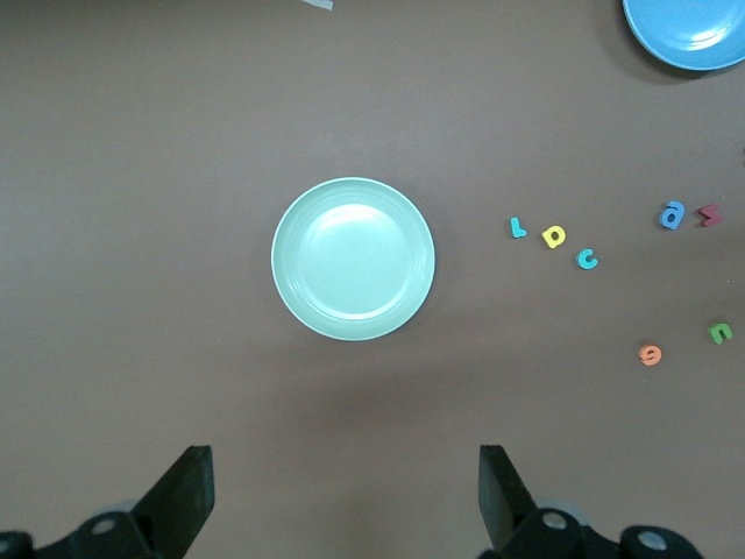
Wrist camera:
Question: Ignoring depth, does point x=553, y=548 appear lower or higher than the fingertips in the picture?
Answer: lower

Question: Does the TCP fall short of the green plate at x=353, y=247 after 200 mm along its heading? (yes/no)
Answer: yes

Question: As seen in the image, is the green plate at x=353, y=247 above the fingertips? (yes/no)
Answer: yes

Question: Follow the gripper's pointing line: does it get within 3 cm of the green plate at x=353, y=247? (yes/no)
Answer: no

